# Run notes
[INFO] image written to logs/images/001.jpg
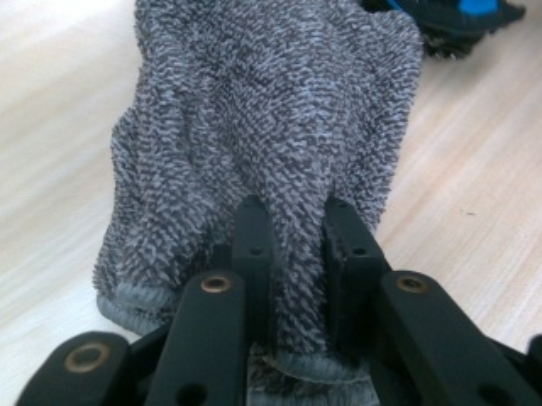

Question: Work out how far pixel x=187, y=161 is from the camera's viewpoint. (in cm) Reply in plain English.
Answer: I'd estimate 8.5cm.

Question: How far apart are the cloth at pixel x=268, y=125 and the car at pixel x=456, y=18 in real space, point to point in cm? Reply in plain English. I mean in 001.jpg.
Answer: Somewhere around 12.0cm.

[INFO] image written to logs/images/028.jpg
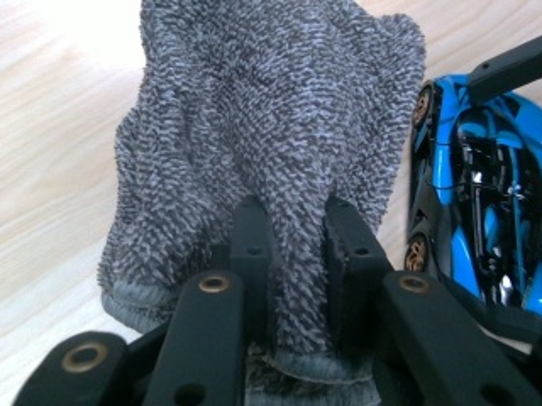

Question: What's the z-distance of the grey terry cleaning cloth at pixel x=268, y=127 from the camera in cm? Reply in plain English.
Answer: Somewhere near 8.5cm.

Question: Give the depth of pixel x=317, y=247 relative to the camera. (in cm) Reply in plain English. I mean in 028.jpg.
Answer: Its depth is about 8.1cm.

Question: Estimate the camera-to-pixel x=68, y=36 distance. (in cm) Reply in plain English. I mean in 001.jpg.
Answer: Roughly 15.7cm from the viewpoint.

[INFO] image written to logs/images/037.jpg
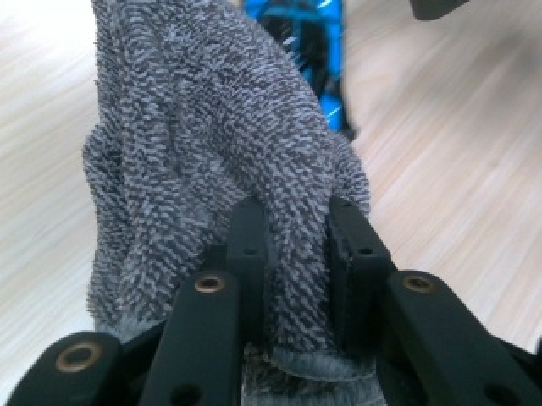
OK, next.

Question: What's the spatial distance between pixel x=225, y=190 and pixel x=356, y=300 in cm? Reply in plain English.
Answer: Looks like 4.0cm.

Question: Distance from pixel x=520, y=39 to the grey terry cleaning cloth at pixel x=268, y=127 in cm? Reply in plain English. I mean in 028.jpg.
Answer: The distance is about 26.6cm.

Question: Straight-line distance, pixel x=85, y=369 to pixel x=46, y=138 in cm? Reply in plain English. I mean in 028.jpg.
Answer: roughly 16.9cm

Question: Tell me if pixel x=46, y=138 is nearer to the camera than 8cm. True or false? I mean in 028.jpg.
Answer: False

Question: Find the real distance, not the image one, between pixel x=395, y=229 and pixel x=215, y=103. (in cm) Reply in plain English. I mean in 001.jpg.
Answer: 9.8cm or so.

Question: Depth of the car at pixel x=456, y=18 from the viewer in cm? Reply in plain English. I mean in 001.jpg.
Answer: Estimated at 15.4cm.

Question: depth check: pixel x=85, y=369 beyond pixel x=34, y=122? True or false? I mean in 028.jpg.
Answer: False

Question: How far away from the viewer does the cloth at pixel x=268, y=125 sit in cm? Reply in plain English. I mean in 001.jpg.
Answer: Close to 8.3cm.

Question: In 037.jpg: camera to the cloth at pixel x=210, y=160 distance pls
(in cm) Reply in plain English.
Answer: Somewhere near 9.2cm.

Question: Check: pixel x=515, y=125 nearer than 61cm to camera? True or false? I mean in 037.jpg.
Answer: True

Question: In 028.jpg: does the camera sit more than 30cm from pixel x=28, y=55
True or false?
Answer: False

